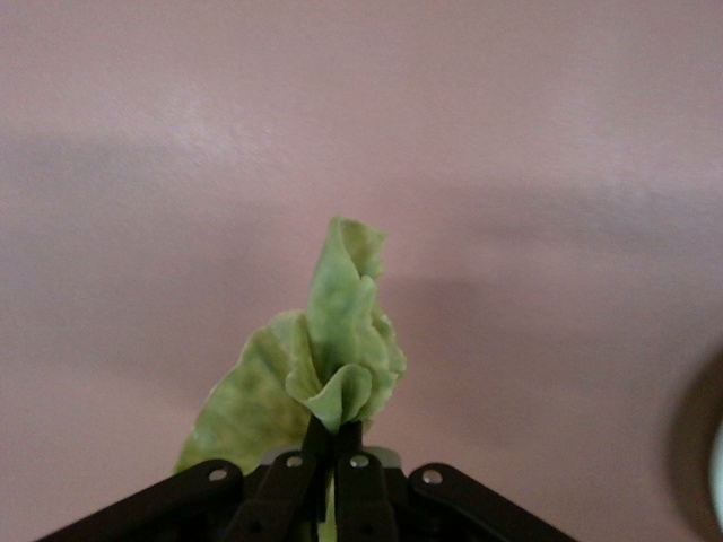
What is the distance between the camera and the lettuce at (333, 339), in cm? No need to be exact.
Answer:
The camera is 14 cm from the lettuce at (333, 339).
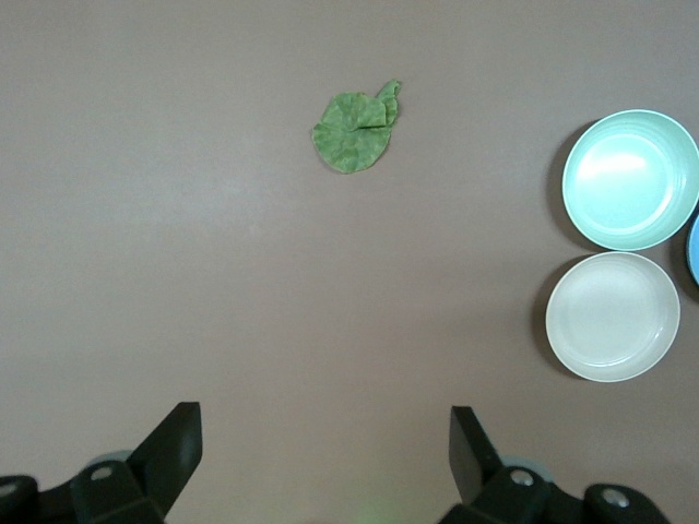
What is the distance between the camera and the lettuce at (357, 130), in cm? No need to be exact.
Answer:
The camera is 61 cm from the lettuce at (357, 130).
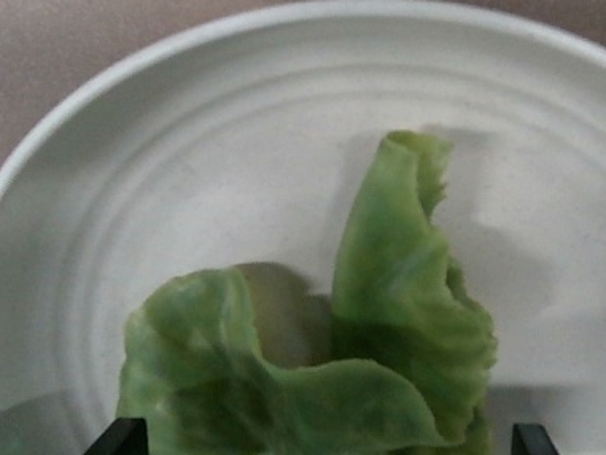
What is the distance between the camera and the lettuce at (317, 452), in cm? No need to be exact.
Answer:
The camera is 15 cm from the lettuce at (317, 452).
